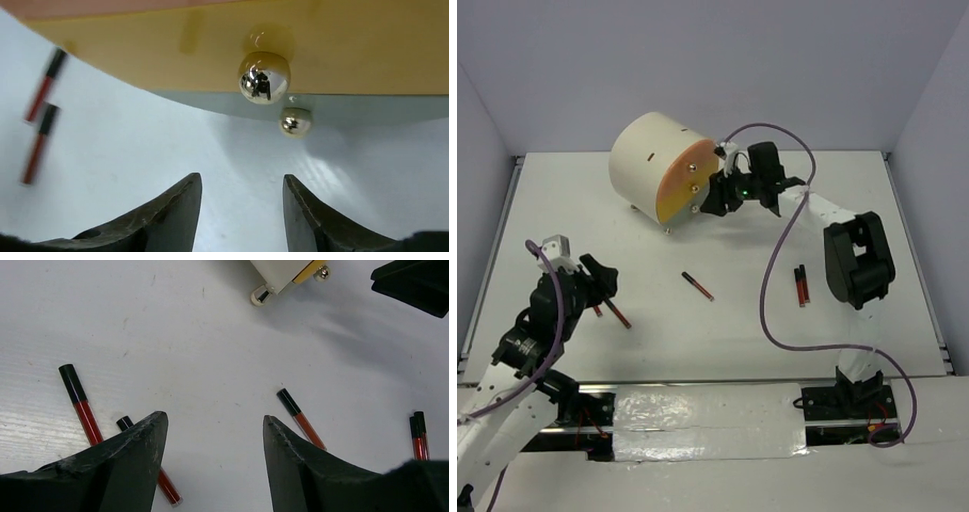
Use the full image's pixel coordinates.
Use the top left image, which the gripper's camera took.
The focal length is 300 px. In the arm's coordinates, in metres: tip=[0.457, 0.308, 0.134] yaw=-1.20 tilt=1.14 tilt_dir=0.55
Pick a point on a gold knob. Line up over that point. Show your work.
Gold knob: at (264, 76)
Going straight down, the gripper lands at: (293, 194)
Error right in the picture: about 0.024 m, ignoring height (the point only appears left of the landing spot because of the viewpoint)
Error up in the picture: about 0.037 m
Picture right, in the arm's axes = (cos(yaw), sin(yaw)) = (cos(-1.20), sin(-1.20)) = (0.362, -0.932)
Picture up, in the arm's axes = (-sin(yaw), cos(yaw)) = (0.932, 0.362)
Move = error right * picture right + error up * picture up = 0.024 * (0.362, -0.932) + 0.037 * (0.932, 0.362) = (0.043, -0.009) m
Goal = tip + move = (0.457, 0.308) + (0.043, -0.009) = (0.500, 0.299) m
Distance to move = sqrt(0.043^2 + (-0.009)^2) = 0.044 m
Lined up before moving (within 0.02 m)? 0.044 >= 0.02, so no
